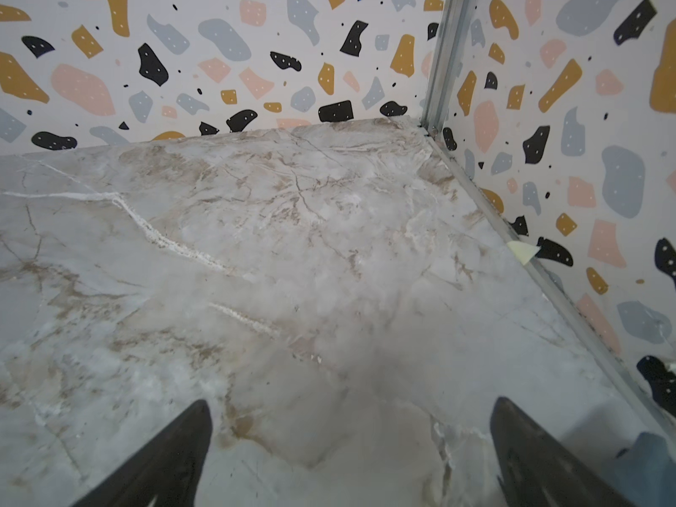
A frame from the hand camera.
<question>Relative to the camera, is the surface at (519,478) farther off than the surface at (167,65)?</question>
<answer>No.</answer>
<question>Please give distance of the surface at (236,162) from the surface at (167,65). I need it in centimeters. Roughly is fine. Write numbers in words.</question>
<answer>Fifteen centimetres.</answer>
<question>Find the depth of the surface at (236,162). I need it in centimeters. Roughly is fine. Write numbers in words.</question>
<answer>Thirty-eight centimetres.</answer>
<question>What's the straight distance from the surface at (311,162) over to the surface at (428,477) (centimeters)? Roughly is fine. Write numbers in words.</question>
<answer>Thirty-three centimetres.</answer>
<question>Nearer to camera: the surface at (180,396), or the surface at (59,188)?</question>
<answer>The surface at (180,396).</answer>
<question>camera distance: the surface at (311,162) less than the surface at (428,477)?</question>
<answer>No.</answer>
